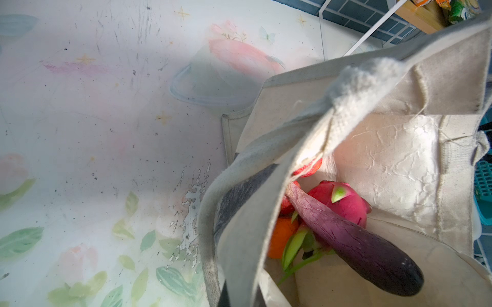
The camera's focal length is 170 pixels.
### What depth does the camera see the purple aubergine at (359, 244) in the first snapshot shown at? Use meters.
0.165 m.

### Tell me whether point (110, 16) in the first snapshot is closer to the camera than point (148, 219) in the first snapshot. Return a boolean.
False

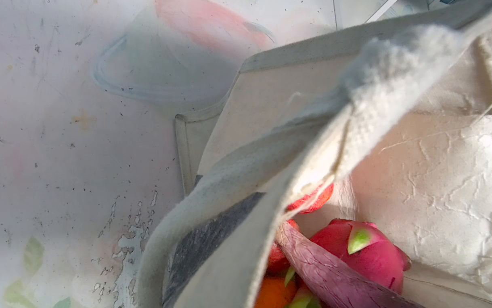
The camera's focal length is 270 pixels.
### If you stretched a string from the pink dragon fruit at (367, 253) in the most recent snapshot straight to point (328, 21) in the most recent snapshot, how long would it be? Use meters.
0.436 m.

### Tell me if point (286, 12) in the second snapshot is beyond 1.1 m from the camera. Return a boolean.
False

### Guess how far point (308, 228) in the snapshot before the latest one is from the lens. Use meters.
0.231 m.

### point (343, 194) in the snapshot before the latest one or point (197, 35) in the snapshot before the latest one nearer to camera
Point (343, 194) in the snapshot before the latest one.

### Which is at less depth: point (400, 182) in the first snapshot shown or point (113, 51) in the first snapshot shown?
Point (400, 182) in the first snapshot shown.

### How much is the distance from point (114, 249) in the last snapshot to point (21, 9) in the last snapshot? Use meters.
0.260 m.

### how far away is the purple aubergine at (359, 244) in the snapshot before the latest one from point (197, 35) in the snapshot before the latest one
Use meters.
0.419 m.

